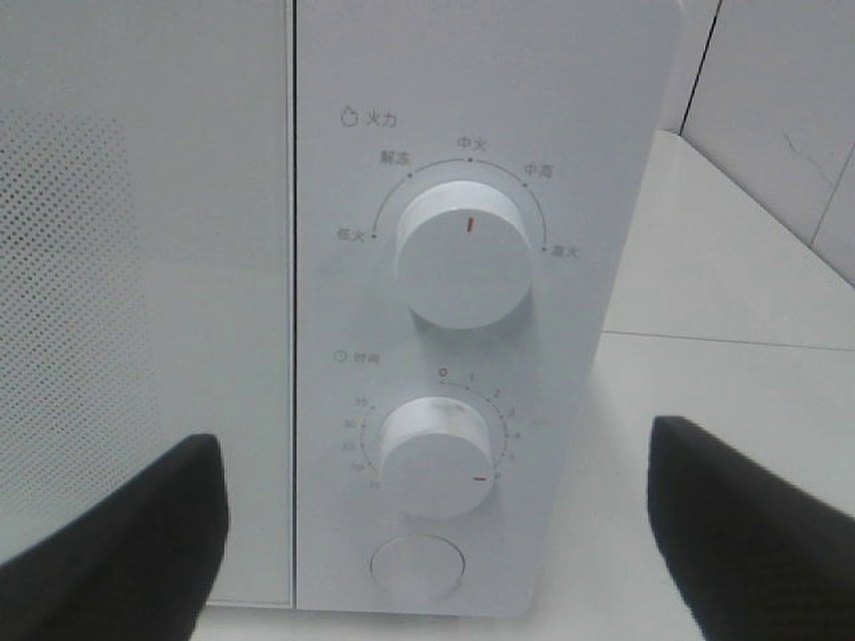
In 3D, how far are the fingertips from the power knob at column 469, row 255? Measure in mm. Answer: 75 mm
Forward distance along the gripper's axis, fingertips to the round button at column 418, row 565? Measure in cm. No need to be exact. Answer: 11 cm
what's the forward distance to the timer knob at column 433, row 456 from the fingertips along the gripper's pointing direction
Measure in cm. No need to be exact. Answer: 8 cm
